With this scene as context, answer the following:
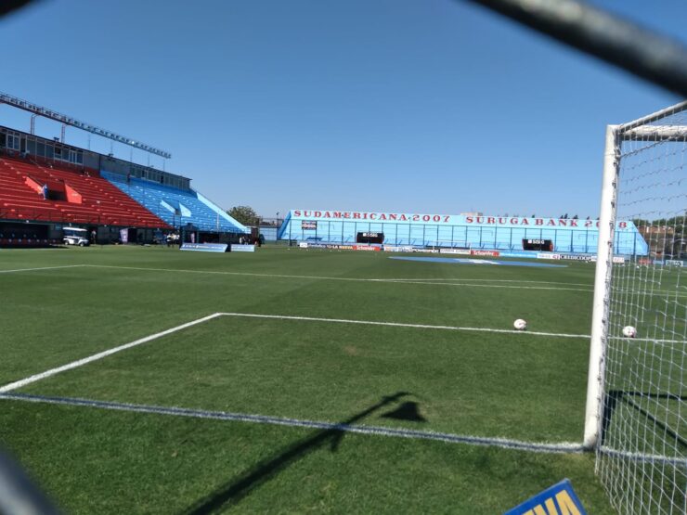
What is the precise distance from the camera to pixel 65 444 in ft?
10.8

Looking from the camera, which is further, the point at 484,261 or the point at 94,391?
the point at 484,261

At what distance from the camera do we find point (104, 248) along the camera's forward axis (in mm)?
34969

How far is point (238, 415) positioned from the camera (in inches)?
154

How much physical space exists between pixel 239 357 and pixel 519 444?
337 cm

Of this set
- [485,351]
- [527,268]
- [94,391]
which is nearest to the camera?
[94,391]

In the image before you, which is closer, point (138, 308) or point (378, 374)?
point (378, 374)

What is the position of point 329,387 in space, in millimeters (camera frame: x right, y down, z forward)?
(-143, 1295, 4703)

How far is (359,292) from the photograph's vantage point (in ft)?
41.3

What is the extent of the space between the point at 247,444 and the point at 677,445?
333cm

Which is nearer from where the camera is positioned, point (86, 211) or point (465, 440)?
point (465, 440)

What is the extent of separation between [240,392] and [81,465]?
159 cm

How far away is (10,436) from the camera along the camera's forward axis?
3387mm

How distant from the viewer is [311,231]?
72.1 metres

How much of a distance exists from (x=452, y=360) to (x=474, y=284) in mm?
10741

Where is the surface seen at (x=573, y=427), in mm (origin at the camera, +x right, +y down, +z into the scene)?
(1923, 1422, 3949)

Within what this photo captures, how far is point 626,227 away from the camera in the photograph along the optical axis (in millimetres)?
3756

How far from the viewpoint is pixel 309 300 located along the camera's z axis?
423 inches

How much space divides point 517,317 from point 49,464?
8438mm

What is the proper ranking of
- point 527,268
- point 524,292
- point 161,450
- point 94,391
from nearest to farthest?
point 161,450
point 94,391
point 524,292
point 527,268

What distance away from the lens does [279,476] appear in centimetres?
299

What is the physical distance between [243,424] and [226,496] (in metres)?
0.97

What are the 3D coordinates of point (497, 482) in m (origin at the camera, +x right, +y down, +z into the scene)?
(0.99, 1.45, 3.04)
